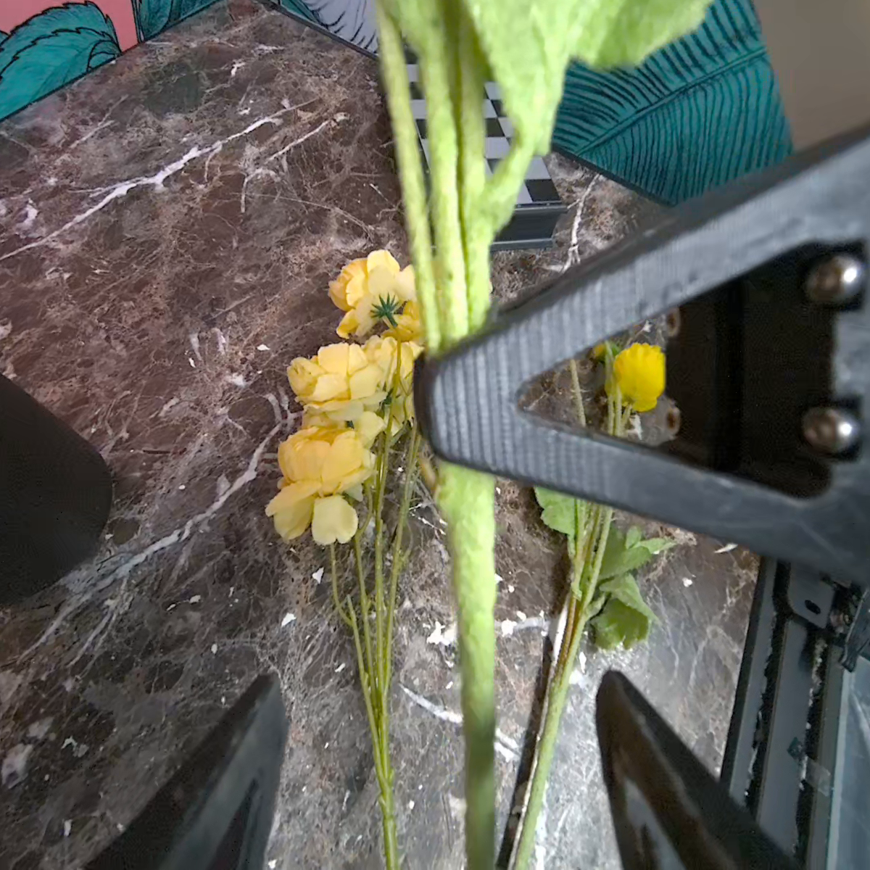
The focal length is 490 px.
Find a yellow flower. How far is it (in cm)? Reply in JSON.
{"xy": [334, 382], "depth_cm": 28.7}
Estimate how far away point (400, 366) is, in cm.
32.8
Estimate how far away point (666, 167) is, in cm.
55.2
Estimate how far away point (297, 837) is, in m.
0.242
